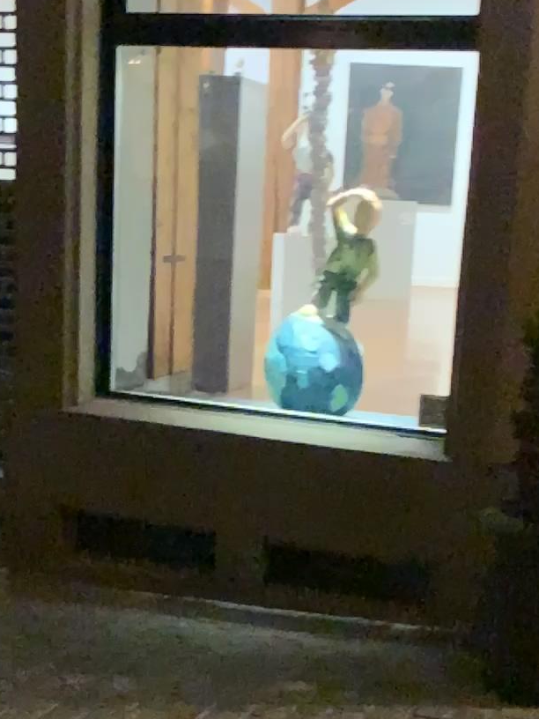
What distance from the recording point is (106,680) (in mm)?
4124

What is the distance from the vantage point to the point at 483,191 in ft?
15.3

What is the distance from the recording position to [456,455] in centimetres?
474

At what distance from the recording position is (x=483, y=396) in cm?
467
